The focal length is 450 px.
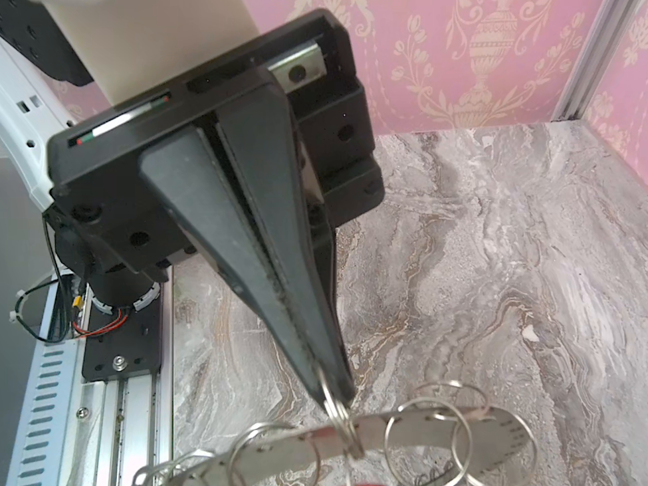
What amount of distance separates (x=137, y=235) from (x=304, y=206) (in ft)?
0.228

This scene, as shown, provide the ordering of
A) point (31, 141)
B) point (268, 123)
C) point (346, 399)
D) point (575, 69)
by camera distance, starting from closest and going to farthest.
point (346, 399) → point (268, 123) → point (31, 141) → point (575, 69)

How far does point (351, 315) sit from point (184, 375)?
0.603ft

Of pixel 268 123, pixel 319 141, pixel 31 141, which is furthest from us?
pixel 31 141

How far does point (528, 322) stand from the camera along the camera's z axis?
19.89 inches

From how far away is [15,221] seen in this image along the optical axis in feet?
1.887

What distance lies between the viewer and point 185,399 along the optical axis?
43.1cm

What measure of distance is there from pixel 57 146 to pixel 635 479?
0.505 m

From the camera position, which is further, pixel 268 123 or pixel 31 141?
pixel 31 141

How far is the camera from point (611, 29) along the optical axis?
742 mm

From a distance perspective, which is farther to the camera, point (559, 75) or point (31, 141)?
point (559, 75)

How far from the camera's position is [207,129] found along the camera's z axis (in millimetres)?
136

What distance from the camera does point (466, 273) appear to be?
0.550 m

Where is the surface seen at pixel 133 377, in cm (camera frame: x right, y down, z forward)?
(-18.4, 12.4, 44.4)

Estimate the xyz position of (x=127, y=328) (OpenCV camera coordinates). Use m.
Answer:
(-0.200, 0.083, 0.471)

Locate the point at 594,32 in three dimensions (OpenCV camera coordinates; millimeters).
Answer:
(464, -335, 757)

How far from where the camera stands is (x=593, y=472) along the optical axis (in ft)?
1.299

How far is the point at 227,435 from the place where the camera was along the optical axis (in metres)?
0.410

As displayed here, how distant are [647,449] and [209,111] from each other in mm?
499

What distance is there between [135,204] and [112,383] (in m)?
0.357

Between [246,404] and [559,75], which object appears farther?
[559,75]

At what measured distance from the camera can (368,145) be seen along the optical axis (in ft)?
0.576
